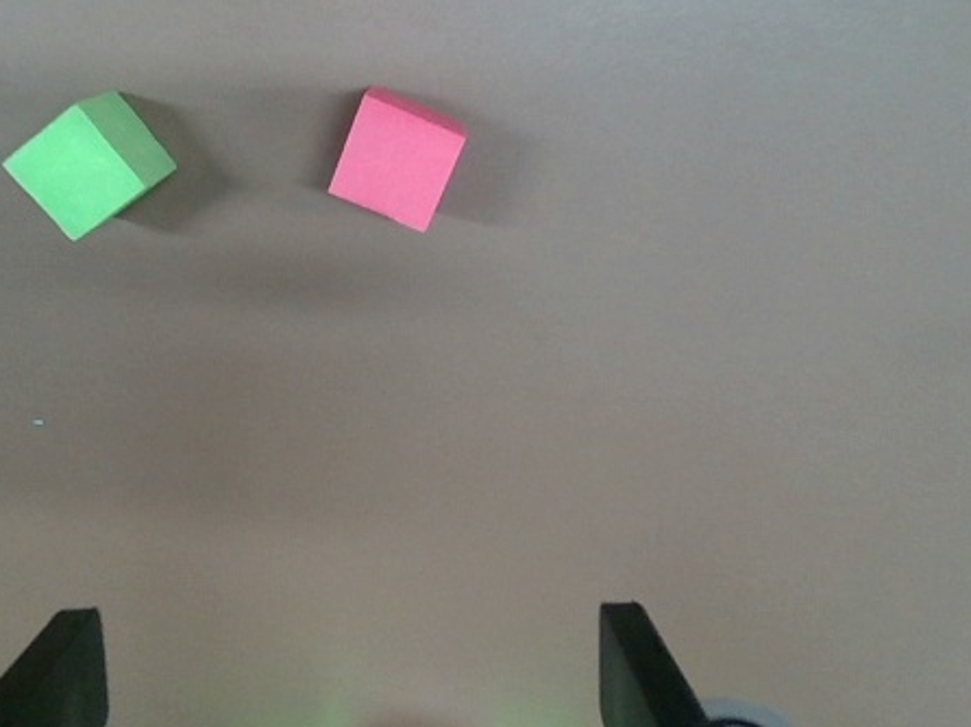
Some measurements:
Which side of the green block @ <92, 164> needs a block so the red block @ <399, 159> can't slide sideways into it, left or right, from the camera's view?
A. right
B. left
Answer: A.
To drag the red block @ <399, 159> away from the green block @ <92, 164>, should I pull it leftward in the picture?
A. no
B. yes
Answer: A.
